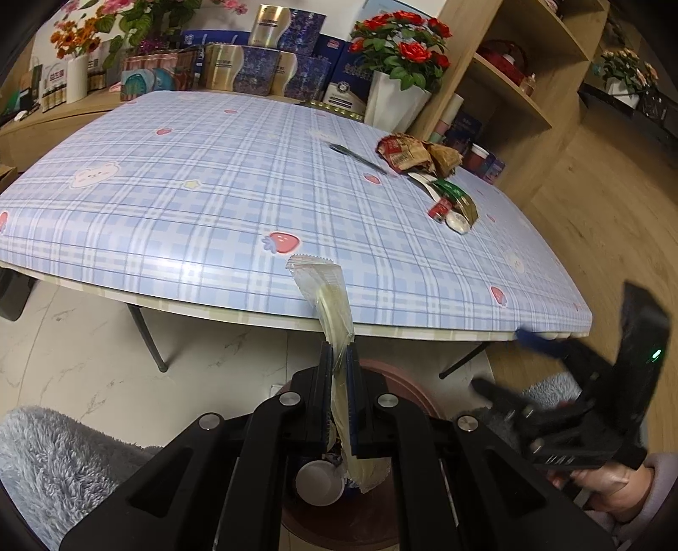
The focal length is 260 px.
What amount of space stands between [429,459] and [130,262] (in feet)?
0.70

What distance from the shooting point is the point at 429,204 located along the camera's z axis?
36.5cm

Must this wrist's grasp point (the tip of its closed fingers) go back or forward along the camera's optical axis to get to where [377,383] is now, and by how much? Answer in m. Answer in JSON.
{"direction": "back", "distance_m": 0.043}

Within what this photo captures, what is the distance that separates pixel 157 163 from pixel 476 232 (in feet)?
1.50

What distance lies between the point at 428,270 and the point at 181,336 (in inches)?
24.30

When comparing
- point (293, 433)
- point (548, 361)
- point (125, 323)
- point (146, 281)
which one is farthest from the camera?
point (548, 361)

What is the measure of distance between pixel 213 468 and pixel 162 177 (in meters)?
0.27

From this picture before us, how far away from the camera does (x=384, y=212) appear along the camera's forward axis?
0.29 m

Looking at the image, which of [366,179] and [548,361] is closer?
[366,179]

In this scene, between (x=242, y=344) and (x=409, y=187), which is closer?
(x=409, y=187)

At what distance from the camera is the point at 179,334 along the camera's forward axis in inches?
22.93

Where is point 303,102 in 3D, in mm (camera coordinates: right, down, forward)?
(-105, -555, 668)

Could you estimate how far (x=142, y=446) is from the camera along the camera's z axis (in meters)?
0.37

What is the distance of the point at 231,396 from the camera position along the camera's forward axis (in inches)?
21.26

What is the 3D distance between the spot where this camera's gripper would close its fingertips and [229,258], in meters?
0.10

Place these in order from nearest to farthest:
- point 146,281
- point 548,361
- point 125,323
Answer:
point 146,281 → point 125,323 → point 548,361

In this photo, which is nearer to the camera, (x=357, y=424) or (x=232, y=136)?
(x=357, y=424)

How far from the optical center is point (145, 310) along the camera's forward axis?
1.882 ft

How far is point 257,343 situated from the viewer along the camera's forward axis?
65.4 cm

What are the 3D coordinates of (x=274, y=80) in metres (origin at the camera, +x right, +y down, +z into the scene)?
(-0.204, -0.656, 0.648)

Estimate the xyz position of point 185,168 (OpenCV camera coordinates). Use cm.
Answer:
(-16.4, -12.3, 22.8)

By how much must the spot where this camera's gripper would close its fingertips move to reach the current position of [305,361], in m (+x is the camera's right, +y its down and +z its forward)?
(-0.085, 0.179, 0.540)

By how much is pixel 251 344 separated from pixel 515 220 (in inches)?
31.12

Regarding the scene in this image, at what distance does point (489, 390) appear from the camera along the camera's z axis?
0.14 m

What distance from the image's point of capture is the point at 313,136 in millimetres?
402

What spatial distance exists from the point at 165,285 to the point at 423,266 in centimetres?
22.8

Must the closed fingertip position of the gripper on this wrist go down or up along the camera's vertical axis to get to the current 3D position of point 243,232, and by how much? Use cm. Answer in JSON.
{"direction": "up", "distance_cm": 7.4}
